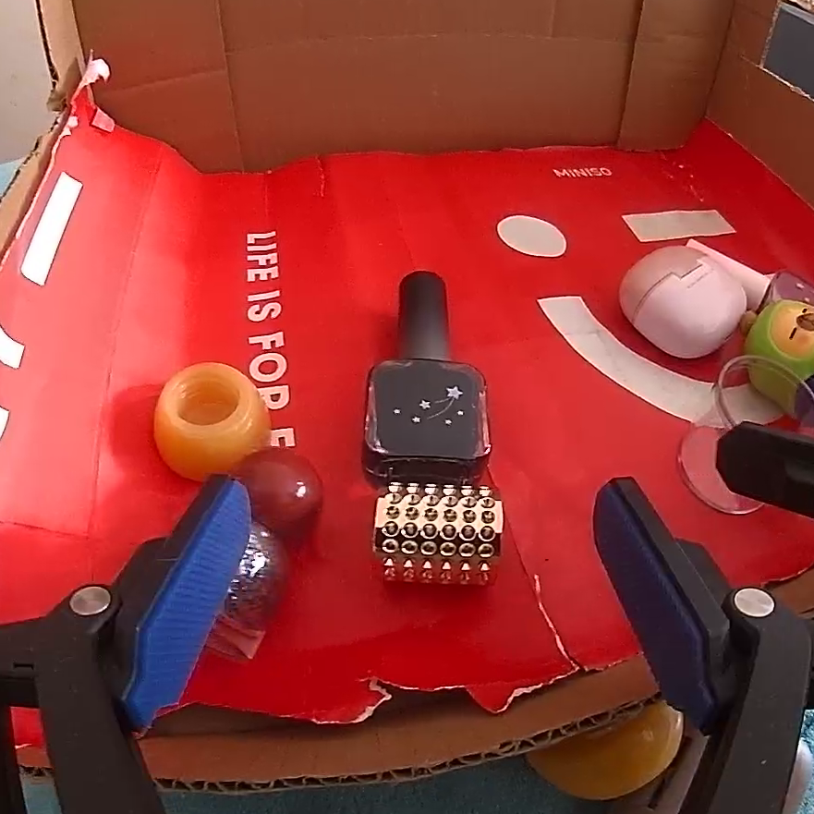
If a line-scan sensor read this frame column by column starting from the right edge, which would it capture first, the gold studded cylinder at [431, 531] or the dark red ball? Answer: The gold studded cylinder
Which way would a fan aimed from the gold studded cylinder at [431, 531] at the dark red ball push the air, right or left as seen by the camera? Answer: Left
